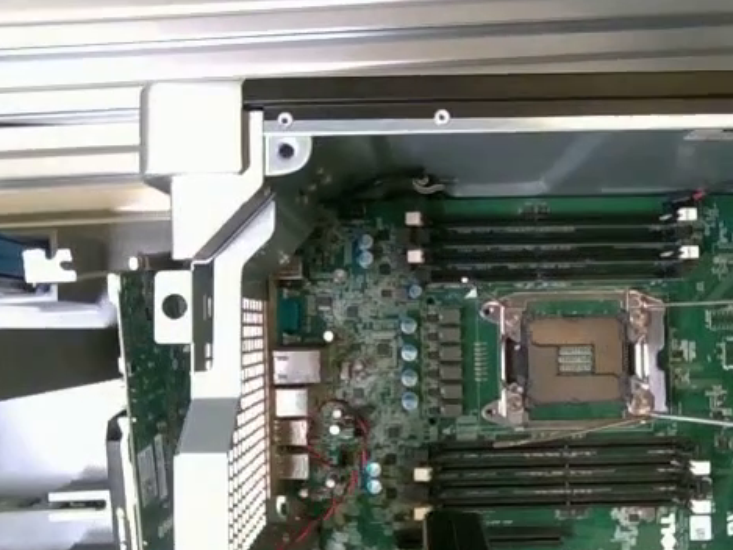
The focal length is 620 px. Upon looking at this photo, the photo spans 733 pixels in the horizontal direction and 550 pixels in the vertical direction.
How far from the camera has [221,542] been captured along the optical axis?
0.19 meters

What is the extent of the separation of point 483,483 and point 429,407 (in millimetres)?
52

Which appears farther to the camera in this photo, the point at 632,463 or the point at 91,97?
the point at 91,97

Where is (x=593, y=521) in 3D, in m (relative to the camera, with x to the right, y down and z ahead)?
(0.125, 0.136, 0.326)

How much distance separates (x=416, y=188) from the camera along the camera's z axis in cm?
32.6

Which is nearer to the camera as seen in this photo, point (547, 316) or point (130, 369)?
point (130, 369)

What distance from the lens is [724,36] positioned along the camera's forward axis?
1.174 feet

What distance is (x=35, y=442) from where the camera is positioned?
360mm

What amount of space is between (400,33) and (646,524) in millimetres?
317

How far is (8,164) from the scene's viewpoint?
0.39 metres

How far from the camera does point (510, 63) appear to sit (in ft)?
1.21

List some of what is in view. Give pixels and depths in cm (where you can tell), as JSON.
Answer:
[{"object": "perforated panel", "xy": [244, 467]}, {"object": "ram", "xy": [149, 422], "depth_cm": 29.2}]

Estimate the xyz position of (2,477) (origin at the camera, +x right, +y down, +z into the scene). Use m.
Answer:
(-0.209, 0.117, 0.360)

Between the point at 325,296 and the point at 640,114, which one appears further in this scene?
the point at 325,296

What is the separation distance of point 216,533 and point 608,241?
25.4 centimetres

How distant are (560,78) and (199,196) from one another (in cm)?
12.2

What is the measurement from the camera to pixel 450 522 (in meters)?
0.14

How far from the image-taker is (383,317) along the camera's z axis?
1.126ft
